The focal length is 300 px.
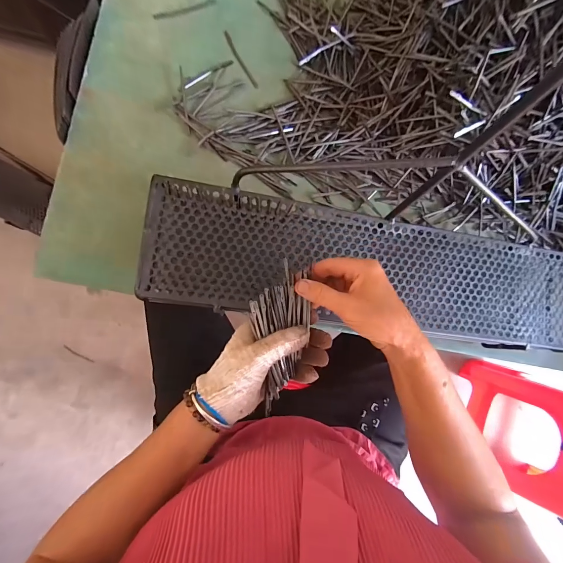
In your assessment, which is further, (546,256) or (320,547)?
(546,256)

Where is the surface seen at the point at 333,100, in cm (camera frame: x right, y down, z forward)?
(8.6, -28.9, 49.9)

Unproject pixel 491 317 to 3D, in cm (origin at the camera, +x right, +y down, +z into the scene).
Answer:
(29.1, 5.1, 39.7)

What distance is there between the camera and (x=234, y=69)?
495 mm

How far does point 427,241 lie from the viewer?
0.404m

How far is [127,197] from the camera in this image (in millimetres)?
449

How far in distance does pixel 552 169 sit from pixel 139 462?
68.9 cm

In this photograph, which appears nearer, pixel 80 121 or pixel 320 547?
pixel 320 547

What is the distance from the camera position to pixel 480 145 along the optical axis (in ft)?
0.806

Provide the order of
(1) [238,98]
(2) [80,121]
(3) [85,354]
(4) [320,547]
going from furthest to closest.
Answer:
(3) [85,354] → (1) [238,98] → (2) [80,121] → (4) [320,547]

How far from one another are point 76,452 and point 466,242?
1.234 metres

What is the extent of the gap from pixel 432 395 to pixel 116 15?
0.660 m

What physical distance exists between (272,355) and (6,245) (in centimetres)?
103.6

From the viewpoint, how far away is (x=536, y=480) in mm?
786

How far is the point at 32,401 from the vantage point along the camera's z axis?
37.59 inches

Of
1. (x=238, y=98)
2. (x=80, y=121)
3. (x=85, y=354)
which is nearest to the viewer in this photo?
(x=80, y=121)

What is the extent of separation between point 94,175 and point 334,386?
562mm

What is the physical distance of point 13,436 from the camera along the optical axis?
95.5cm

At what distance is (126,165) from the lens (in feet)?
1.481

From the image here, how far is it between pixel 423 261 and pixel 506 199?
0.771ft

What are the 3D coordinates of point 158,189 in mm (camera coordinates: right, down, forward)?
(-141, -106, 371)

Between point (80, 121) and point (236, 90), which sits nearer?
point (80, 121)

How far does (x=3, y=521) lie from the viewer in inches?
36.34
